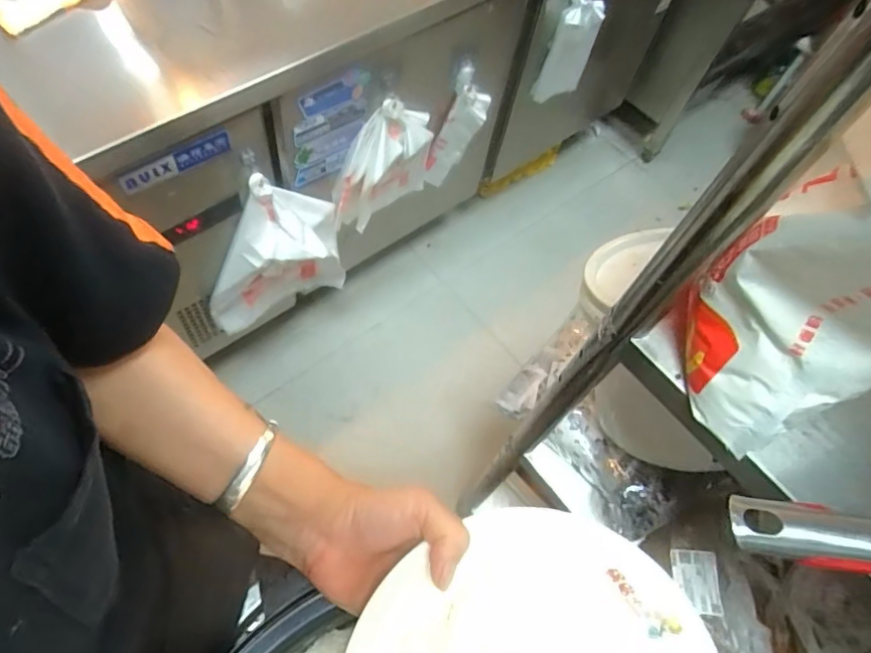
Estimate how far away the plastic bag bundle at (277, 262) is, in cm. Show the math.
Endpoints: (255, 172), (254, 322)
Actual size ≈ 28.9 cm
Apparent size = √((255 − 254)² + (322 − 172)²) = 150 px
Focal length ≈ 580 px
Distance from the camera = focal length × actual size ÷ apparent size = 580 × 28.9 ÷ 150 = 111.7 cm
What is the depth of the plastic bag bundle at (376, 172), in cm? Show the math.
Endpoints: (404, 105), (357, 231)
Actual size ≈ 26.6 cm
Apparent size = √((404 − 357)² + (231 − 105)²) = 134 px
Distance from the camera = focal length × actual size ÷ apparent size = 580 × 26.6 ÷ 134 = 115.1 cm
